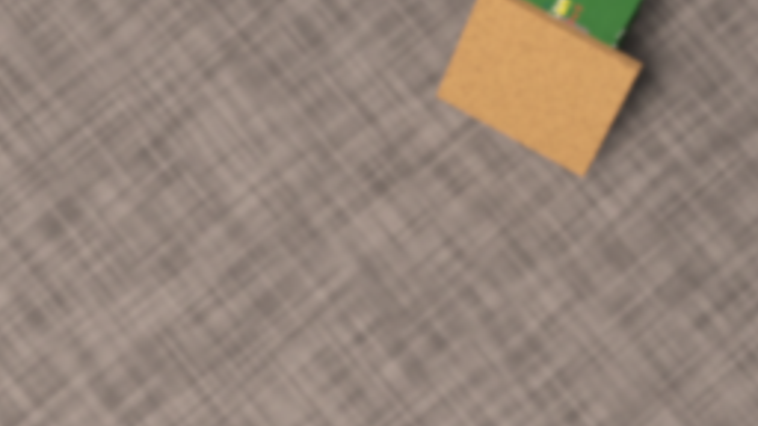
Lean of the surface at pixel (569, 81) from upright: 38°
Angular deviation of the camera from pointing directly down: 9°
